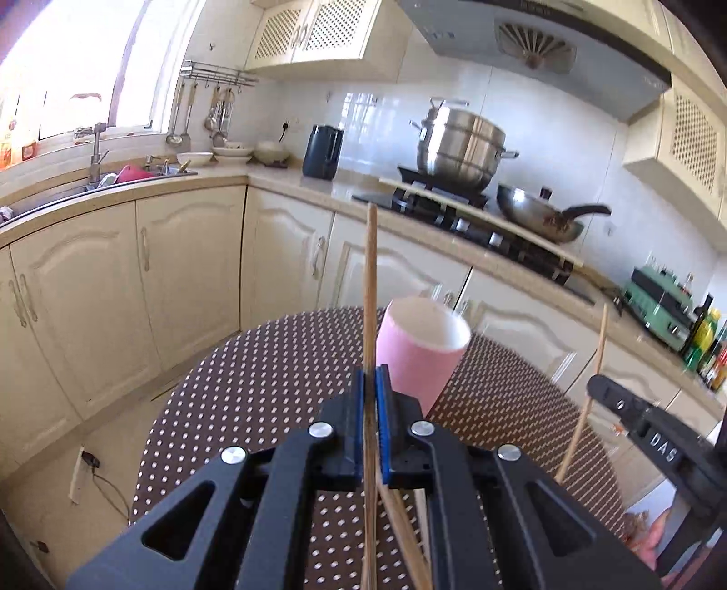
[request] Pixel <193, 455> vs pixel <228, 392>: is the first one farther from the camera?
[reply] no
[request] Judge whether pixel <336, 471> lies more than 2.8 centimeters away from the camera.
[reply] yes
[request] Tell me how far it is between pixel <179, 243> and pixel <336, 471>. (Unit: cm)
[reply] about 94 centimeters
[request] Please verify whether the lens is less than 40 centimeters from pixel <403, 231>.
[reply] no
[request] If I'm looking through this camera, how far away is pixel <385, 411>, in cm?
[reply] about 9 centimeters
